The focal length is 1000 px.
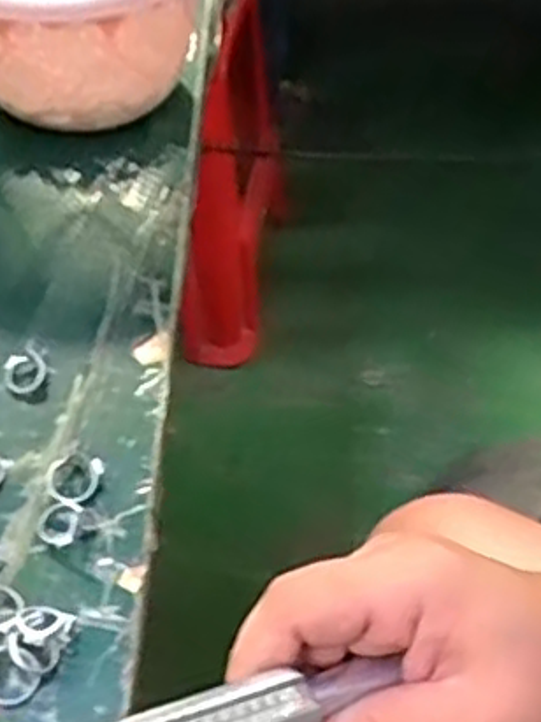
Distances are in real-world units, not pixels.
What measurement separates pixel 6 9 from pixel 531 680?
361mm

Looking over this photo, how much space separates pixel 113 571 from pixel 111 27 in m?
0.26

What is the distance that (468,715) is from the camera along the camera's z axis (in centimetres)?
26.7

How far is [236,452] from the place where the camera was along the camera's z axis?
1293mm

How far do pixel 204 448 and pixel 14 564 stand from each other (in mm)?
928

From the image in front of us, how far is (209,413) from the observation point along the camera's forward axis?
129.1 centimetres

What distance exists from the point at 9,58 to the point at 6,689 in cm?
29.5

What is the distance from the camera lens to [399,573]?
0.27 m

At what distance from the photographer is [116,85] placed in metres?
0.50

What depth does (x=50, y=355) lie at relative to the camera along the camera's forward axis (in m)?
0.42

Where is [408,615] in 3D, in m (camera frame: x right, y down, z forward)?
(0.038, 0.070, 0.269)

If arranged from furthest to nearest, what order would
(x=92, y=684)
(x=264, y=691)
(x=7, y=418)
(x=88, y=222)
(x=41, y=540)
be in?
(x=88, y=222)
(x=7, y=418)
(x=41, y=540)
(x=92, y=684)
(x=264, y=691)

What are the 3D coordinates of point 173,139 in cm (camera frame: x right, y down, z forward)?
(-5.0, -11.4, 52.5)

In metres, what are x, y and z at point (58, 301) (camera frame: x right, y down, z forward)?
(-0.093, -0.026, 0.442)

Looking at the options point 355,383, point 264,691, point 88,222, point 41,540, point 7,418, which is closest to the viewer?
point 264,691

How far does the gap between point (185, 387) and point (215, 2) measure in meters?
0.74

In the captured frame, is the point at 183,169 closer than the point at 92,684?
No

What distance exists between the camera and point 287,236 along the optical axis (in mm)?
1709

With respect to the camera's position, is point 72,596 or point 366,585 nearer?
point 366,585

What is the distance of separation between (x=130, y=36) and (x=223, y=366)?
38.26 inches

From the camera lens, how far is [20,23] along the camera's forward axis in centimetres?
46.0

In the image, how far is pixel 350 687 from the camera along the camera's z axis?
28.3 centimetres

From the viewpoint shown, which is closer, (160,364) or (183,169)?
(160,364)
